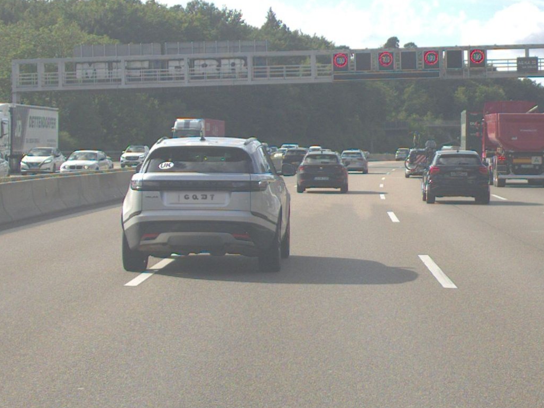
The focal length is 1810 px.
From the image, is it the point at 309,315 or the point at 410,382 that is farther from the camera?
the point at 309,315

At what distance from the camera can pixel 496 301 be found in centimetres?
1789

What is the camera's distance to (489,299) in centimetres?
1799

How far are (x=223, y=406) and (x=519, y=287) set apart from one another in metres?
9.49

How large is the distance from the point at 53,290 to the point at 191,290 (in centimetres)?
144

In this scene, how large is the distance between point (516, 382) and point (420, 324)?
3805 millimetres

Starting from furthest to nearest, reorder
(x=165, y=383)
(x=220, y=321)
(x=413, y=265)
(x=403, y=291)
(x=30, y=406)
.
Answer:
1. (x=413, y=265)
2. (x=403, y=291)
3. (x=220, y=321)
4. (x=165, y=383)
5. (x=30, y=406)

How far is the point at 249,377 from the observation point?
12.1 meters

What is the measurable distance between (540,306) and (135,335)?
15.2 feet

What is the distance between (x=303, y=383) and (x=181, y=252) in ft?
28.0

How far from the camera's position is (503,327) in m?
15.3

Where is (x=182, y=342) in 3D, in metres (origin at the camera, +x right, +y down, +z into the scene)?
(-0.70, 1.07, 14.19)

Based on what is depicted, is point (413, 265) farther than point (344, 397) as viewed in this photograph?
Yes

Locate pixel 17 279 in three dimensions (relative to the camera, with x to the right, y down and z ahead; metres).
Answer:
(-2.87, 0.84, 20.56)

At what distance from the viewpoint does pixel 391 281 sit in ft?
66.7

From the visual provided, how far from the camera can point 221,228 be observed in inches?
786

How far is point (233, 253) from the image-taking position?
794 inches

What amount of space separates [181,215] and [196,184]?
14.9 inches

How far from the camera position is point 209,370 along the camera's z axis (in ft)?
40.8

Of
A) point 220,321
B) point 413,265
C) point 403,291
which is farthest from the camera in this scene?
point 413,265

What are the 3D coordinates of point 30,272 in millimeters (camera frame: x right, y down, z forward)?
(-2866, 811, 21635)

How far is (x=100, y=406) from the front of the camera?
10.7 meters

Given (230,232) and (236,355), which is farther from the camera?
(230,232)
